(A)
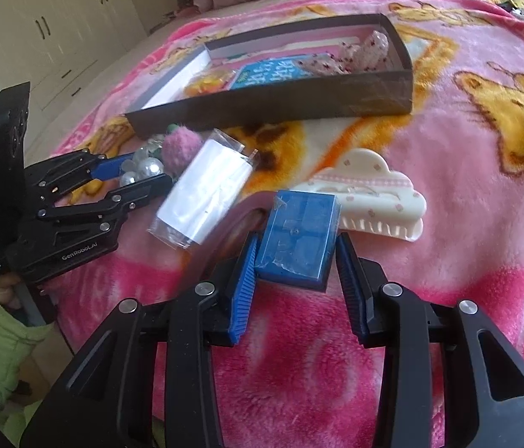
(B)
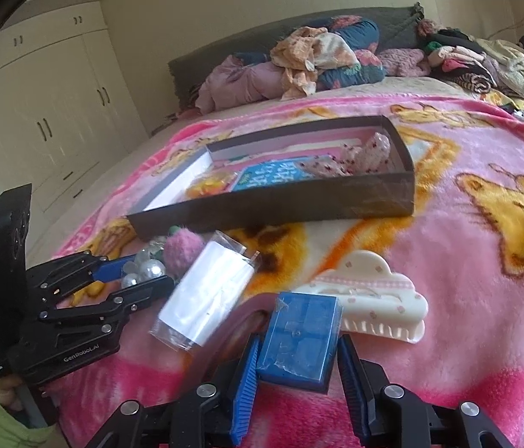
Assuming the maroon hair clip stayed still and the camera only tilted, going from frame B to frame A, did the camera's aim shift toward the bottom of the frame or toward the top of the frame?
toward the bottom of the frame
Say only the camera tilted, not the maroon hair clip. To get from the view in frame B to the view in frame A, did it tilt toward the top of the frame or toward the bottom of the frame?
toward the bottom of the frame
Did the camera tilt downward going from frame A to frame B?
no
